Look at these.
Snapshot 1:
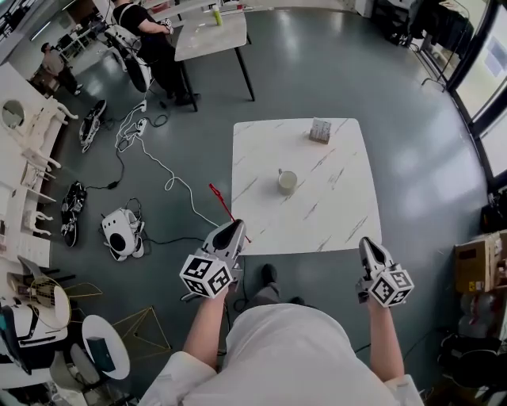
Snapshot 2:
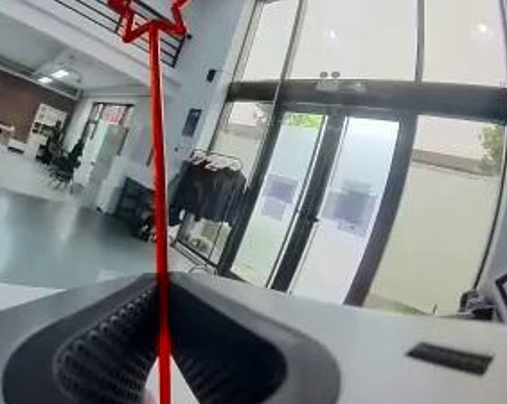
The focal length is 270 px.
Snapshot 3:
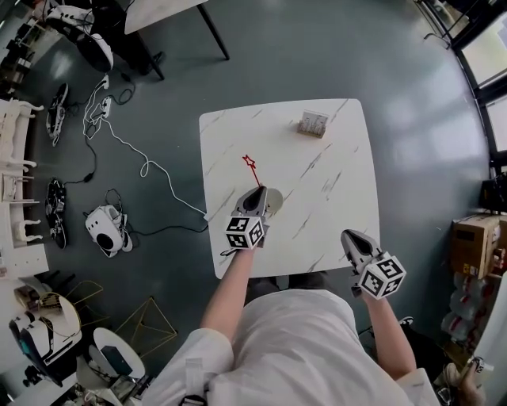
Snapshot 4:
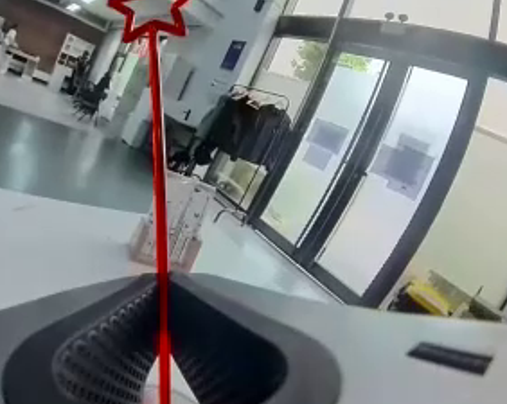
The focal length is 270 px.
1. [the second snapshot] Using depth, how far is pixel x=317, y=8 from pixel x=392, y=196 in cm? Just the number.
273
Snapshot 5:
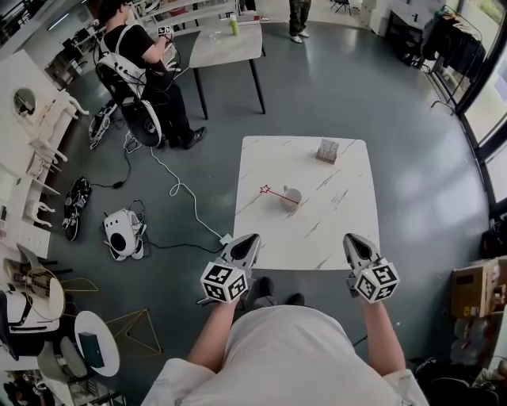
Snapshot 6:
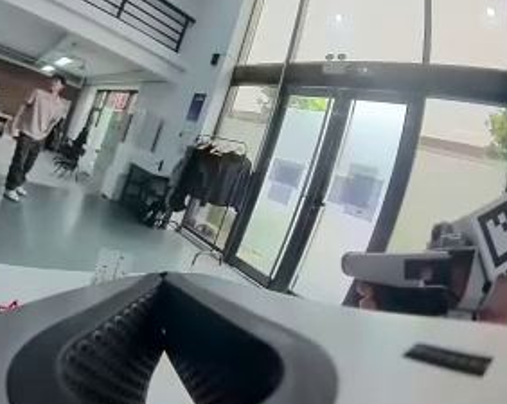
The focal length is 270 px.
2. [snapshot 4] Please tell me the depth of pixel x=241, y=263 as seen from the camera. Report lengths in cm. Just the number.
58
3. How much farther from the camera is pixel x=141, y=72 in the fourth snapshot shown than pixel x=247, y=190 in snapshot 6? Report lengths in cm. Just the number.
52
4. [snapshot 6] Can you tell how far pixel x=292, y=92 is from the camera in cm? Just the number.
334
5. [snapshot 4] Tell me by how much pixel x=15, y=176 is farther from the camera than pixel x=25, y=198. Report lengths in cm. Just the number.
108
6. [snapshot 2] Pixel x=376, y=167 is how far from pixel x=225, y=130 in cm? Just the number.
212
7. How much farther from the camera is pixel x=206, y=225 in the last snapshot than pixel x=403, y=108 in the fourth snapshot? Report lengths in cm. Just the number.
136
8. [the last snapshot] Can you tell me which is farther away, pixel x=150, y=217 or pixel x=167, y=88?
pixel x=167, y=88
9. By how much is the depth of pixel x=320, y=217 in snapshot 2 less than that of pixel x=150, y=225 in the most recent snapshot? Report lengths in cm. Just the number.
54
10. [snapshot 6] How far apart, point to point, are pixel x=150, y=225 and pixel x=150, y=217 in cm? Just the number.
11
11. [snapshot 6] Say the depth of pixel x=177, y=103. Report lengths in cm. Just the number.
410
